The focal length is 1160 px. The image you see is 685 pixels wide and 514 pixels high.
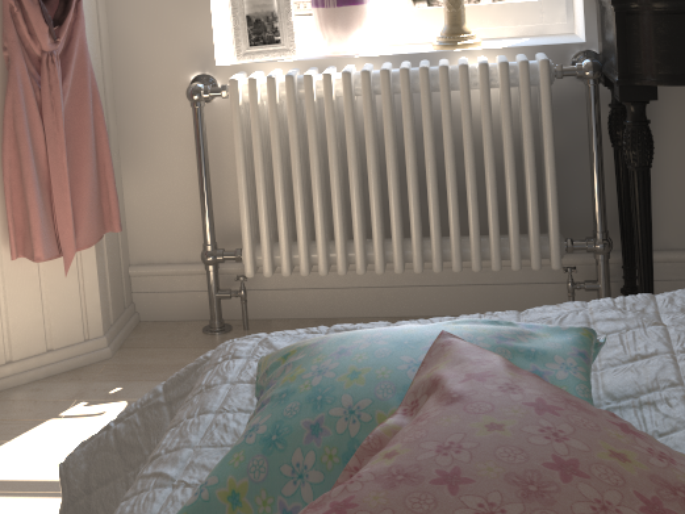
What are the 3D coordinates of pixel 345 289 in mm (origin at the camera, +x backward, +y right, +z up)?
(-3167, 5, -84)

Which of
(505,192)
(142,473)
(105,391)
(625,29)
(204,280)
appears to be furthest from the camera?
(204,280)

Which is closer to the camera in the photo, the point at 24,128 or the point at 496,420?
the point at 496,420

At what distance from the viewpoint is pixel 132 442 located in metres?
1.54

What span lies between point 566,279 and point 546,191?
28 cm

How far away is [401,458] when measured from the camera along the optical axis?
0.83 metres

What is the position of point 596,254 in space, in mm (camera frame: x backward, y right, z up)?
(-2983, 619, 14)

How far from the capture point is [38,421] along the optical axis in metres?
2.62

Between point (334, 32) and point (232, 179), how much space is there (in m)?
0.48

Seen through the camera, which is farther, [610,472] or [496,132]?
[496,132]

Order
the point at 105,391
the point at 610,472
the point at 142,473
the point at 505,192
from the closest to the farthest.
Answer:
the point at 610,472
the point at 142,473
the point at 105,391
the point at 505,192

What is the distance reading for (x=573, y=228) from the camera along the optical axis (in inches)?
121

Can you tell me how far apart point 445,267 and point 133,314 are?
2.80 feet

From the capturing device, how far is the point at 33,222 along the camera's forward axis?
269cm

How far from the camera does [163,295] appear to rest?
10.6 feet

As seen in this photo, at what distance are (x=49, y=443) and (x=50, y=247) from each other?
0.48 m

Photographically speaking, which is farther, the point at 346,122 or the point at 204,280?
the point at 204,280

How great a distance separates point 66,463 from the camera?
5.14ft

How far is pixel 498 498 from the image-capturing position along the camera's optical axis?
77 centimetres

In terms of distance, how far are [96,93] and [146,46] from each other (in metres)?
0.29

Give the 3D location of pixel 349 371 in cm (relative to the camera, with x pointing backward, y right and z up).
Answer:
(-105, 0, -10)

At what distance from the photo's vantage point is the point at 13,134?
2.65 meters

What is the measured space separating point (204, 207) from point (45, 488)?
3.14 feet
